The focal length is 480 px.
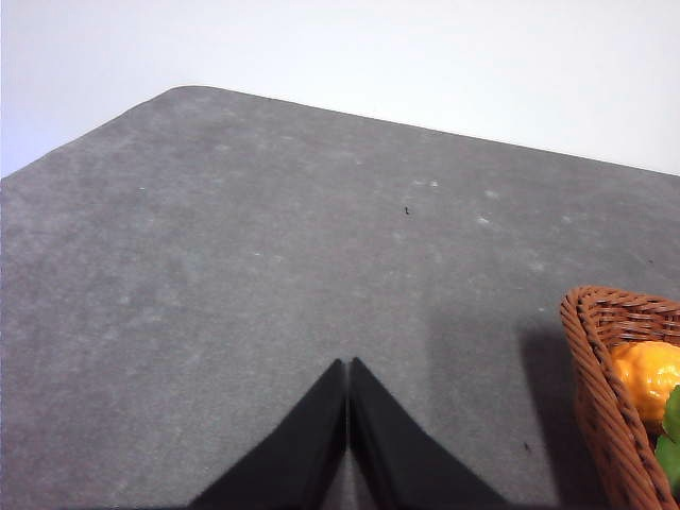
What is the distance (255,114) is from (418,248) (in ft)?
1.189

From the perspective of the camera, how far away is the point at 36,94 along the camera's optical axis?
0.761 meters

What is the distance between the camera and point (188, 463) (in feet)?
0.749

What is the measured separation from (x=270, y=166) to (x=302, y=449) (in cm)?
47.1

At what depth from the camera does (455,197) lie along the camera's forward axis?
535 millimetres

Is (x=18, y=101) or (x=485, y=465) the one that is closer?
(x=485, y=465)

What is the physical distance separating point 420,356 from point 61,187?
1.103 feet

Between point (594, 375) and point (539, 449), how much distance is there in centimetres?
6.7

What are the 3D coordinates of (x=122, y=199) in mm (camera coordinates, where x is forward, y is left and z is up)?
(418, 199, 48)

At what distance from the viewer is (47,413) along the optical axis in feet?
0.779

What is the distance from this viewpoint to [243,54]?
69.9 centimetres

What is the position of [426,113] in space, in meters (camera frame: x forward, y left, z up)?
(0.722, -0.109, 0.211)

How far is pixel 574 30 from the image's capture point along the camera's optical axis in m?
0.642

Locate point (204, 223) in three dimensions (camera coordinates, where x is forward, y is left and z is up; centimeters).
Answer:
(40.7, 12.5, 2.6)

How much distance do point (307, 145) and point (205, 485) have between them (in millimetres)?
451

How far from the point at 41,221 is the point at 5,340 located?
133mm

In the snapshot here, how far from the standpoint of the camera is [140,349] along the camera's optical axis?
283 mm

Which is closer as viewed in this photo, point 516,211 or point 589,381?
point 589,381

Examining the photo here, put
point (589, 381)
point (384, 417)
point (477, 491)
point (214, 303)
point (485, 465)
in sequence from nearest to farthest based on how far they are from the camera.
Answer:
1. point (477, 491)
2. point (384, 417)
3. point (589, 381)
4. point (485, 465)
5. point (214, 303)

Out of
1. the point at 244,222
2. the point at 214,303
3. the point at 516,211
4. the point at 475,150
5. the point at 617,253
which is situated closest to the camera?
the point at 214,303

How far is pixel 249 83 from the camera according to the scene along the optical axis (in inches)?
28.40

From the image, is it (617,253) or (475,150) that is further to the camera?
(475,150)

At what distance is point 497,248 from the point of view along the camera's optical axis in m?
0.454
